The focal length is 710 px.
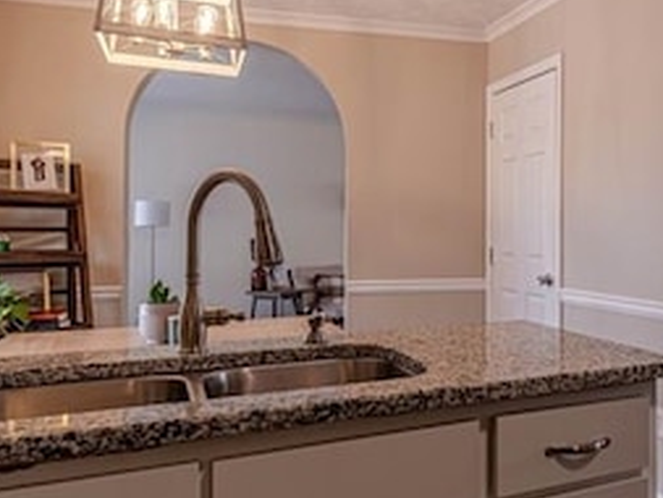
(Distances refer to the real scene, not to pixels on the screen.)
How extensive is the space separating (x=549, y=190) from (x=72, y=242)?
2571 mm

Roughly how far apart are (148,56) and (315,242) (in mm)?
5749

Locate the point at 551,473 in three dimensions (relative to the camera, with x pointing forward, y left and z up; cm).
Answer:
(130, -42, -43)

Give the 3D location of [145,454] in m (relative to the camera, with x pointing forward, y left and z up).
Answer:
(1.16, 0.25, -0.30)

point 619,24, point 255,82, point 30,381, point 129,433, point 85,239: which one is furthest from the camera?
point 255,82

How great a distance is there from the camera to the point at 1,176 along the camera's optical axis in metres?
4.33

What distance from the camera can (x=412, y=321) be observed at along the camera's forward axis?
460 cm

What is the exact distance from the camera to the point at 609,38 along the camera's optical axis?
3.16 m

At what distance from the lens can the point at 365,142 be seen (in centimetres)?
454

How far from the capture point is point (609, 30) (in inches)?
125

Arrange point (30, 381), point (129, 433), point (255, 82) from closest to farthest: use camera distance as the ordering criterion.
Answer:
point (129, 433) < point (30, 381) < point (255, 82)

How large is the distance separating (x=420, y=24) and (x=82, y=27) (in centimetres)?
189

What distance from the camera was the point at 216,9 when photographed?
8.70ft

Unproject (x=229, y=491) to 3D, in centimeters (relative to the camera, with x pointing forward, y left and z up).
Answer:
(118, 14, -37)

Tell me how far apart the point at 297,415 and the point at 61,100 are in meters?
3.66

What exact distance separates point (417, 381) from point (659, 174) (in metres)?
2.04

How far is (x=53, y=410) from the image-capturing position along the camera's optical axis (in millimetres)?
1665

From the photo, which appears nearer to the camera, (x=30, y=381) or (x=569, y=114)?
(x=30, y=381)

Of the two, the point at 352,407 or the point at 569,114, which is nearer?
the point at 352,407

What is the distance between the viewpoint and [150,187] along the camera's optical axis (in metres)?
8.27

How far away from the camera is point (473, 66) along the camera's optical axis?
181 inches

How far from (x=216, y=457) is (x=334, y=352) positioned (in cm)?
63

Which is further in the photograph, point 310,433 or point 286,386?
point 286,386
